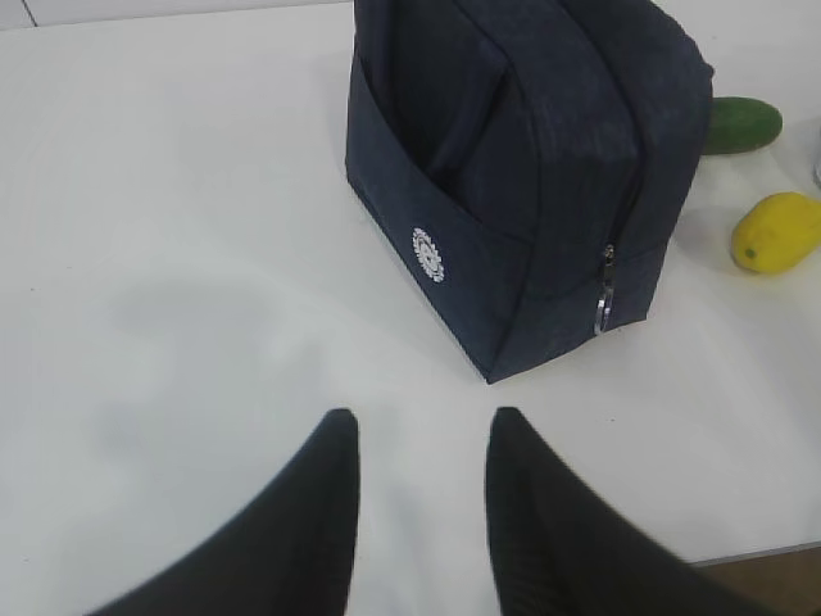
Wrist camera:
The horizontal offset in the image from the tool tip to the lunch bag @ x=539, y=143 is 0.05 meters right.
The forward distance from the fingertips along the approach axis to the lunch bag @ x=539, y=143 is 0.17 meters.
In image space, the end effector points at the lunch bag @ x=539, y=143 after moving up.
